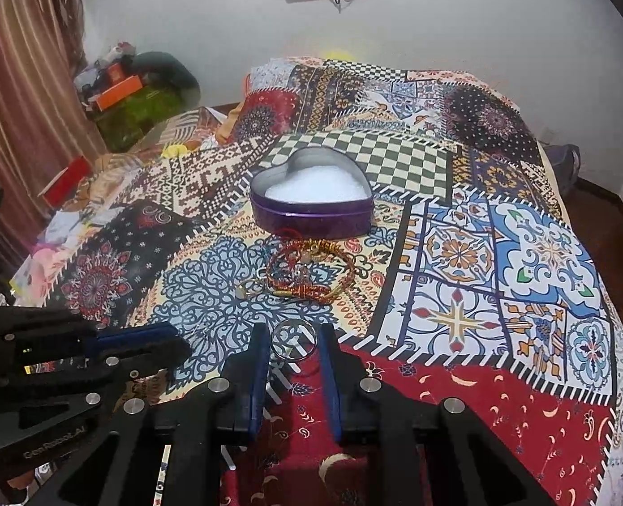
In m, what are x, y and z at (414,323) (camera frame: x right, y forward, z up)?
(0.063, 0.154, -0.042)

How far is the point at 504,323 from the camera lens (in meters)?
0.141

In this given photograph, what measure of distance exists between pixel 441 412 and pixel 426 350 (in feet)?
0.252

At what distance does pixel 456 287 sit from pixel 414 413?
13.2 cm

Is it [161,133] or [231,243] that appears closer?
[231,243]

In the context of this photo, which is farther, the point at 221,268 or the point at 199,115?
the point at 199,115

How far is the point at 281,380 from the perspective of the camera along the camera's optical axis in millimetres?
126

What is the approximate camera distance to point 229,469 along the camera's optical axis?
0.083m

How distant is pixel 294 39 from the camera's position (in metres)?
1.124

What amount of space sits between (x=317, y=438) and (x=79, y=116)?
2.044m

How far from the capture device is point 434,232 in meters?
0.213

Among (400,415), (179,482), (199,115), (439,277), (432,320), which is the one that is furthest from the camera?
(199,115)

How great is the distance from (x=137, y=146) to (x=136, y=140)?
45.2 centimetres

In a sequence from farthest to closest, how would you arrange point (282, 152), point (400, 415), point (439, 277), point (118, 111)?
point (118, 111) > point (282, 152) > point (439, 277) > point (400, 415)

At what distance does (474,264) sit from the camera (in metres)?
0.187

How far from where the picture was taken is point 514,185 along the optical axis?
0.848ft

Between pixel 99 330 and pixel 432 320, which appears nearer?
pixel 99 330

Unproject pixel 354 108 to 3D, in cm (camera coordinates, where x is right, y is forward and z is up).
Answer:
(9.4, 51.9, 30.2)

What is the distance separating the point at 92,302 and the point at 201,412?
0.224m

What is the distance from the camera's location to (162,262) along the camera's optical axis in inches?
8.64

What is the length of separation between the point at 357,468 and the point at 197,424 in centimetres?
6.4

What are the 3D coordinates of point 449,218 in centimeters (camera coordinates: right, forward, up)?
(12.4, 22.5, 3.1)

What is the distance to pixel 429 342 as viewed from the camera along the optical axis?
141 millimetres
